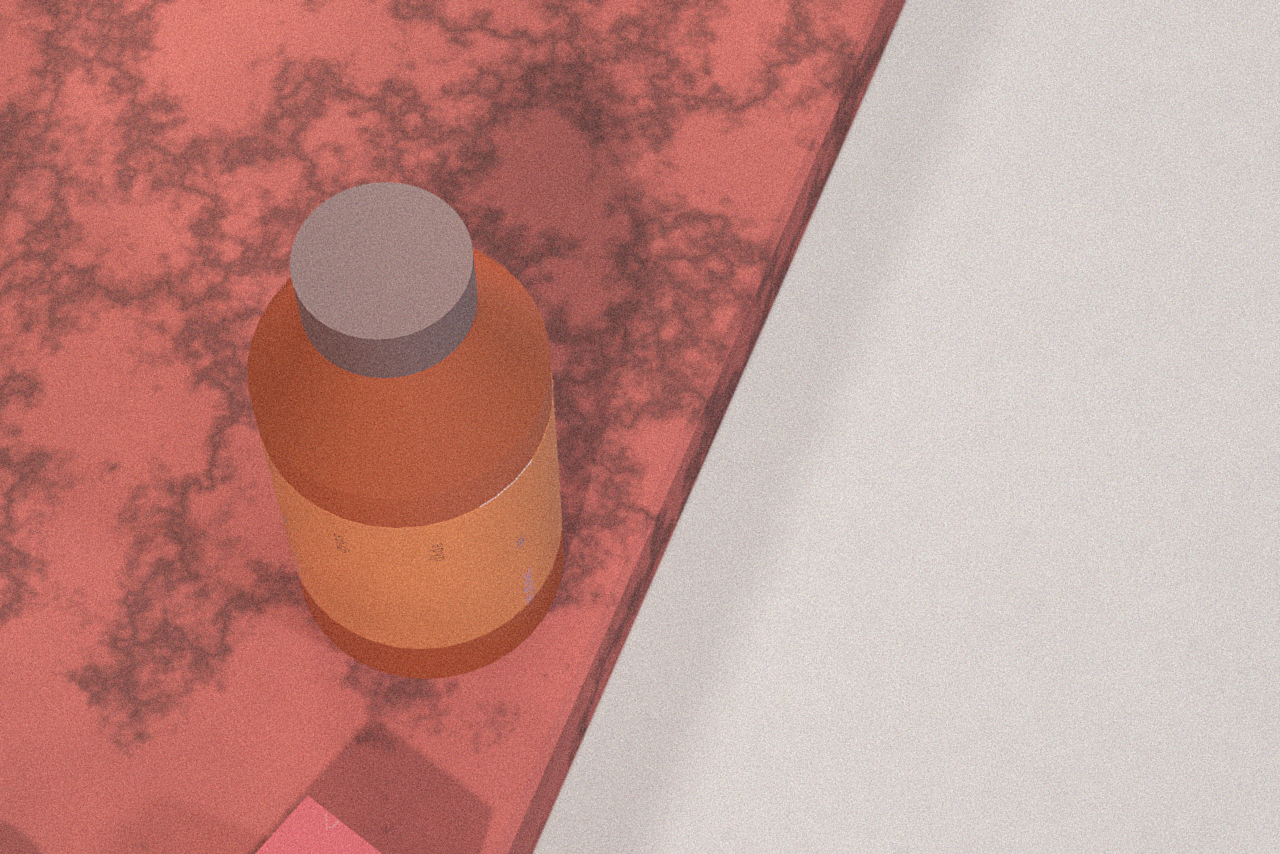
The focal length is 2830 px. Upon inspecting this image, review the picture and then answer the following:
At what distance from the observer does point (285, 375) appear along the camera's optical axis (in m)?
0.48

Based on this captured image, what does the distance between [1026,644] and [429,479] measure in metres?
1.00

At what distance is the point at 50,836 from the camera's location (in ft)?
1.76

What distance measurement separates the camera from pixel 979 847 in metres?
1.40

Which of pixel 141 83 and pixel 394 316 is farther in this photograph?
pixel 141 83

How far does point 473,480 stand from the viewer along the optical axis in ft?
1.59

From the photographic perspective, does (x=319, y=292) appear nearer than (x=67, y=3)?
Yes

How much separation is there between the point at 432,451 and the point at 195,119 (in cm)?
16.4

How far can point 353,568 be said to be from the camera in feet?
1.68

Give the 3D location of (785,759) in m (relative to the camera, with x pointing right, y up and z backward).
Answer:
(0.073, -0.167, -1.422)

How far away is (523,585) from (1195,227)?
109.3cm

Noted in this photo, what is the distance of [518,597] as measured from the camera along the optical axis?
1.758 feet

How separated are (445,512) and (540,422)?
2.3 centimetres

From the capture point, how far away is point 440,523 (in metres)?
0.49

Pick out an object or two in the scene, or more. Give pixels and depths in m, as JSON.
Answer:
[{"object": "bottle", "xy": [410, 435], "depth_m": 0.475}]

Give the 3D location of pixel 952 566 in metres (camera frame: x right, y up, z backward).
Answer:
(0.162, -0.072, -1.471)

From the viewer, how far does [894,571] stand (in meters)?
1.47

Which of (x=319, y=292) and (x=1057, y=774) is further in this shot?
(x=1057, y=774)
